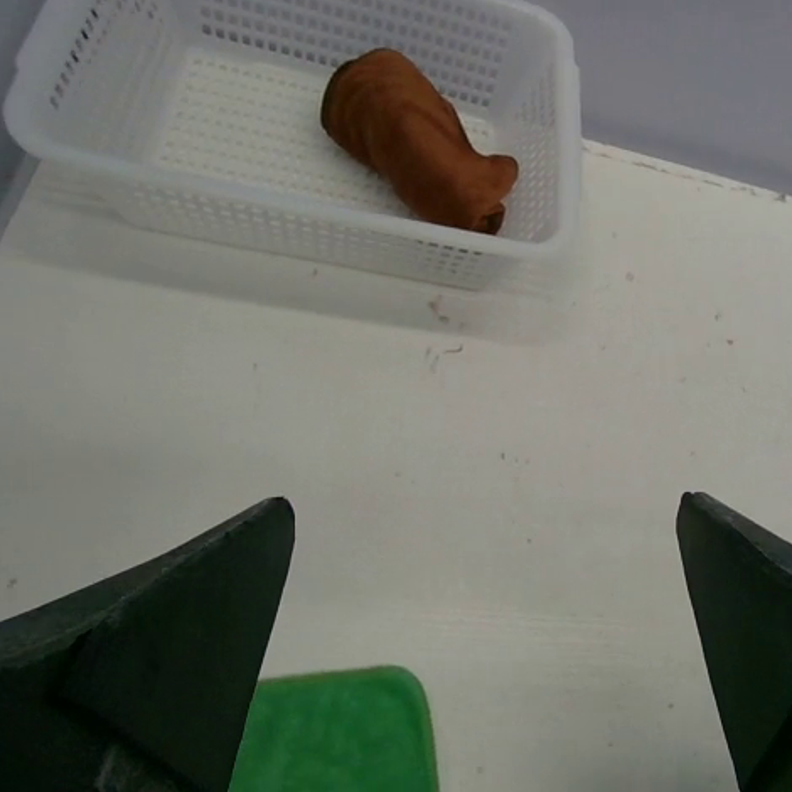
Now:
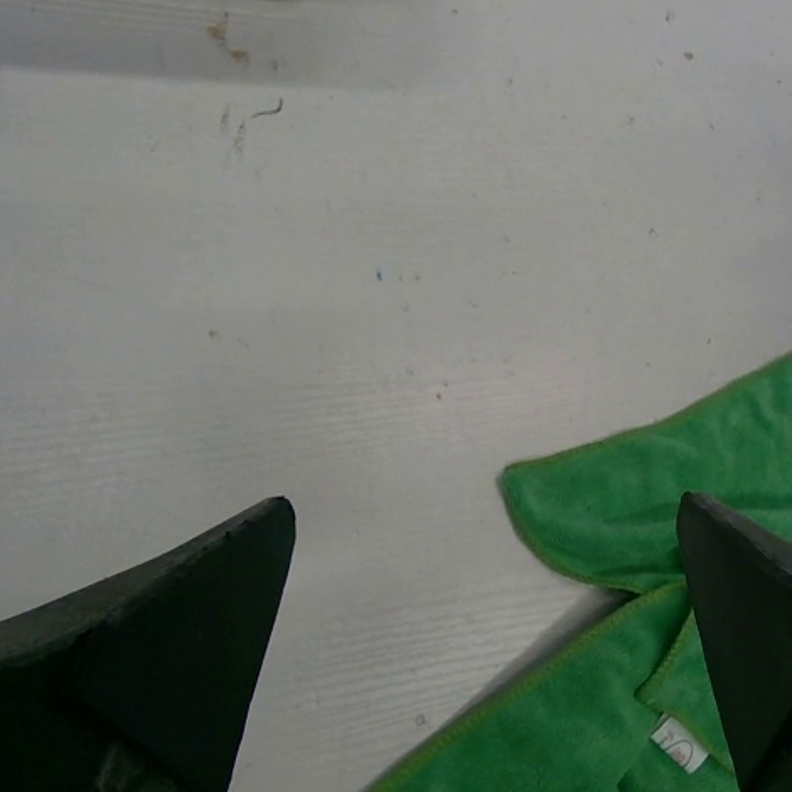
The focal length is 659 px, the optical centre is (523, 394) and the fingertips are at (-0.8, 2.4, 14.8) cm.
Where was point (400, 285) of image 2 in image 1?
[515, 464]
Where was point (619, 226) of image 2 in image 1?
[668, 447]
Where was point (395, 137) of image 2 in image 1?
[526, 374]
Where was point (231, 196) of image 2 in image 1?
[423, 396]
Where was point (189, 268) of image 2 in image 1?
[391, 435]
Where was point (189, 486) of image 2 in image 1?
[365, 566]
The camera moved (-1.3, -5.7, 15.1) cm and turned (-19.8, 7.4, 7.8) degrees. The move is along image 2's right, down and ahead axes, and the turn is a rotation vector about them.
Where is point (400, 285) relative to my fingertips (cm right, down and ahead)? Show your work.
Match in image 1: (515, 464)
Lens distortion: small
With the camera's turn undone = (515, 464) rotated by (19.8, -7.4, -7.8) degrees = (421, 239)
Shift in y = 239 - 285 = -46 px
Pixels from centre = 239 - 394 = -155 px
Depth = (focal length · move down - pixels from centre · move ahead) / shift = (659 · (-5.7) - (-155) · 15.1) / (-46) = (-3756.3 - (-2340.5)) / (-46) = -1415.8 / (-46) = 30.8 cm
Right of the camera = (x - centre x) · depth / focal length = (400 - 523) · 30.8 / 659 = -5.7 cm
Down from the camera = (y - centre y) · depth / focal length = (285 - 394) · 30.8 / 659 = -5.1 cm
From the fingertips = (right, down, depth) - fingertips = (-5.7, -5.1, 30.8) - (-0.8, 2.4, 14.8) = (-4.9, -7.5, 16.0) cm
If I closed now, would that point be between the fingertips? no
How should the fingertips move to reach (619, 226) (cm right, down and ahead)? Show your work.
Match in image 1: (668, 447)
Lens distortion: small
With the camera's turn undone = (668, 447) rotated by (19.8, -7.4, -7.8) degrees = (574, 202)
Shift in x = 574 - 619 = -45 px
Pixels from centre = 574 - 523 = 51 px
Depth = (focal length · move right - pixels from centre · move ahead) / shift = (659 · (-1.3) - 51 · 15.1) / (-45) = (-856.7 - 770.1) / (-45) = -1626.8 / (-45) = 36.2 cm
Right of the camera = (x - centre x) · depth / focal length = (619 - 523) · 36.2 / 659 = 5.3 cm
Down from the camera = (y - centre y) · depth / focal length = (226 - 394) · 36.2 / 659 = -9.2 cm
From the fingertips = (right, down, depth) - fingertips = (5.3, -9.2, 36.2) - (-0.8, 2.4, 14.8) = (6.1, -11.6, 21.4) cm
If I closed now, would that point be between the fingertips? no
